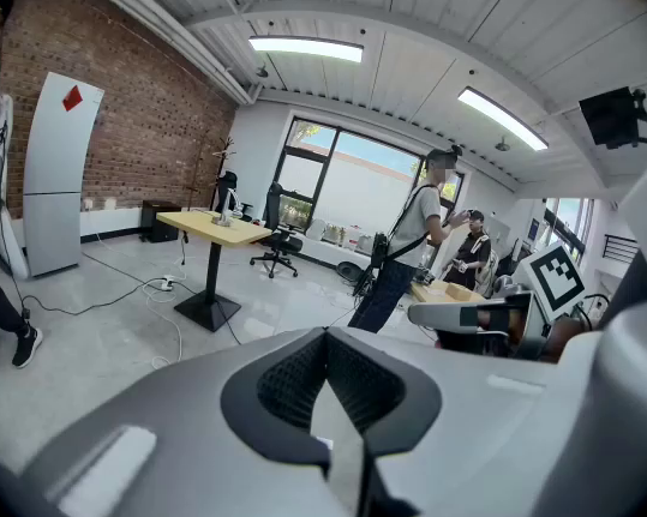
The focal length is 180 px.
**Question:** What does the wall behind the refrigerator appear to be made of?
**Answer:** Brick.

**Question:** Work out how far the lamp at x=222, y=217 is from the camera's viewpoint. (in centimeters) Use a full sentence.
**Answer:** Seen from the camera, the lamp at x=222, y=217 lies at a depth of 112 cm.

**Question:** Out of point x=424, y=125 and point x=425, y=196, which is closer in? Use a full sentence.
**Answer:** In the comparison between point x=424, y=125 and point x=425, y=196, the closer to the camera is point x=425, y=196.

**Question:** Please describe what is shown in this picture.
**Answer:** The picture shows a bright indoor workspace with two people standing near a table, a refrigerator against the wall, an office chair by large windows, and a gripper in the foreground.

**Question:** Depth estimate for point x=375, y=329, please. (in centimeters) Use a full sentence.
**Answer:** In camera coordinates, point x=375, y=329 has a depth of 136 cm.

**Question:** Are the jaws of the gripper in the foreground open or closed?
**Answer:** They appear partly open.

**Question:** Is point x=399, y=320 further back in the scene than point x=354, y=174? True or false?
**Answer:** False.

